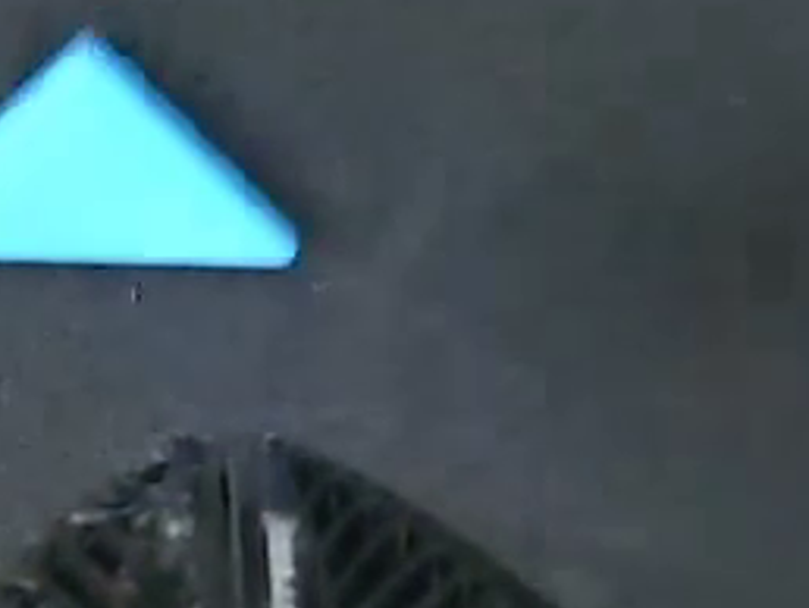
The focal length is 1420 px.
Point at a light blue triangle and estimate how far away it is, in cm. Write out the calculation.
Location: (92, 167)
Edge pixels: (85, 264), (92, 32)
Size in the image = √((92 − 85)² + (264 − 32)²) = 232 px
True size ≈ 2.7 cm
Distance = focal length × true size ÷ size in the image = 1420 × 2.7 ÷ 232 = 16.5 cm
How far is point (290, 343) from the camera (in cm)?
18.1
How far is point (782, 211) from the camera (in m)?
0.18
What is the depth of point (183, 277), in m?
0.18
